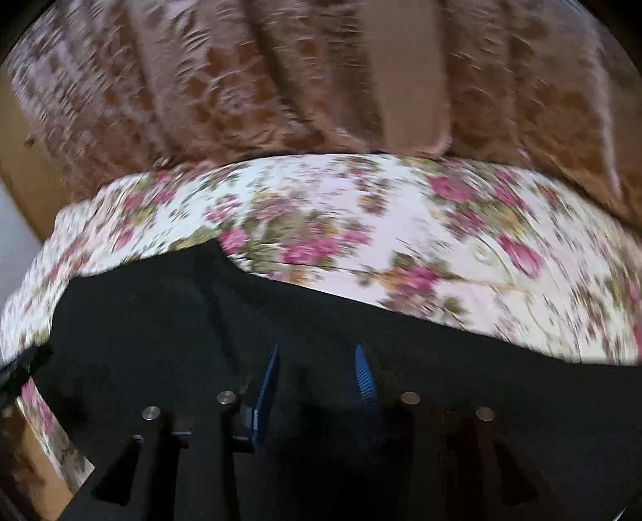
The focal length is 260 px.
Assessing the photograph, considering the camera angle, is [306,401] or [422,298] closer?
[306,401]

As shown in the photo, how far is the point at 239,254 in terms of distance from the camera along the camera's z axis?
0.26m

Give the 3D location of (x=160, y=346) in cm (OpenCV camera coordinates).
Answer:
(-13.1, 6.8, 17.0)

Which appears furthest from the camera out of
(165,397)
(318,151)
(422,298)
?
(318,151)

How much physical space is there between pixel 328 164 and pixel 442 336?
0.31m

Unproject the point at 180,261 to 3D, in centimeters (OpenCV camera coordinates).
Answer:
(-13.7, -0.2, 22.3)

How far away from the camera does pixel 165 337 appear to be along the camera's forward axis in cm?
17.4

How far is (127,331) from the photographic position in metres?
0.18

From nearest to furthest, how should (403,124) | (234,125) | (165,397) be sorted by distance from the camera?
(165,397) → (403,124) → (234,125)

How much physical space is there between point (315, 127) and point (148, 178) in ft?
1.38

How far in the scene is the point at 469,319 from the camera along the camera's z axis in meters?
0.18

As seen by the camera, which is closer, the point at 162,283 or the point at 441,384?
the point at 441,384

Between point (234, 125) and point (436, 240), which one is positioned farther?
point (234, 125)

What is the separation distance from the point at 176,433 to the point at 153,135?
0.60m

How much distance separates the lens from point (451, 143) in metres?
0.39

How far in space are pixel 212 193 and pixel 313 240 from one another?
0.712ft

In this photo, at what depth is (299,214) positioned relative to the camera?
299 mm

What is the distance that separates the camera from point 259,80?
0.33 meters

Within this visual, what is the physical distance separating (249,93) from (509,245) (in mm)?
438

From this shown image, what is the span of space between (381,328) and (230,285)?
0.394ft

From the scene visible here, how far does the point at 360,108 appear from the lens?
1.307 ft

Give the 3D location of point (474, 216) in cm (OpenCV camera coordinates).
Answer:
(18.8, -5.7, 27.0)

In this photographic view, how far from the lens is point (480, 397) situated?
111 mm
